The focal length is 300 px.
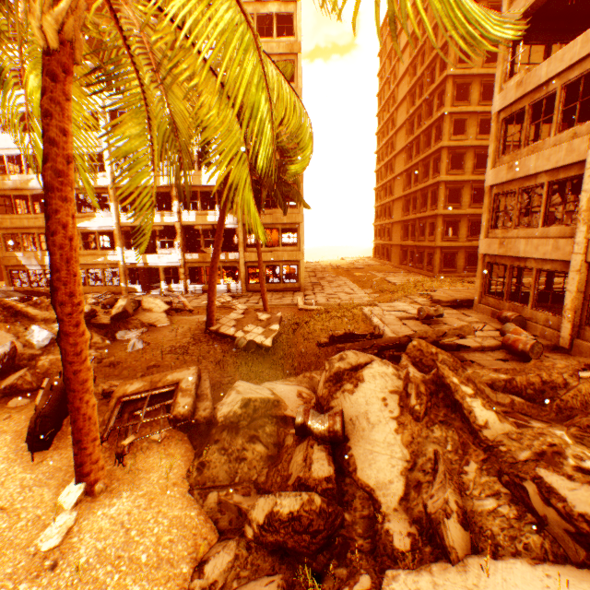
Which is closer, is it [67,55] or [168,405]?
[67,55]

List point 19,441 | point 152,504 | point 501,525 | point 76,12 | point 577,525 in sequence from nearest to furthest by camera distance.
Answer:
point 76,12 → point 577,525 → point 501,525 → point 152,504 → point 19,441

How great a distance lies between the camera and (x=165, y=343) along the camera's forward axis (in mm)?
12242

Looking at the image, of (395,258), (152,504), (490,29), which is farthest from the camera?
(395,258)

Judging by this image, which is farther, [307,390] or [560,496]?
[307,390]

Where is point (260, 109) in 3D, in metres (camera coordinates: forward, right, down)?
(2.38, -0.28, -1.50)

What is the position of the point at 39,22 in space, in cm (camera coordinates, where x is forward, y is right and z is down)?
(250, -217, -231)

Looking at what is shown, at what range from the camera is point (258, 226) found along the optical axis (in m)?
4.15

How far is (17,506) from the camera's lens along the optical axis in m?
4.48

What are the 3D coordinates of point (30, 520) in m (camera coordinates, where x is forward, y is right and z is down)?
(4.32, -3.87, 3.30)

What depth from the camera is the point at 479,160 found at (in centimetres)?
3039

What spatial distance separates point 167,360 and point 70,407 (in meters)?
6.26

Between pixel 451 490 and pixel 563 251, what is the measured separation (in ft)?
31.6

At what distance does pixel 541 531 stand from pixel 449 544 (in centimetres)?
100

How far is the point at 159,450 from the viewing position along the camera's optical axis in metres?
6.08

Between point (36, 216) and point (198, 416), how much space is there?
1086 inches

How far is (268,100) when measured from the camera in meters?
2.37

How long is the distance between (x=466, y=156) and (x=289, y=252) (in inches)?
779

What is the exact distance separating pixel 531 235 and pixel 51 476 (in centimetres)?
1526

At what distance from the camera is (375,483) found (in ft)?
14.9

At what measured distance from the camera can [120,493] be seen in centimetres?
484

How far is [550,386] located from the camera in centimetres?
519

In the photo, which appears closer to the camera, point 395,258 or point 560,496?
point 560,496
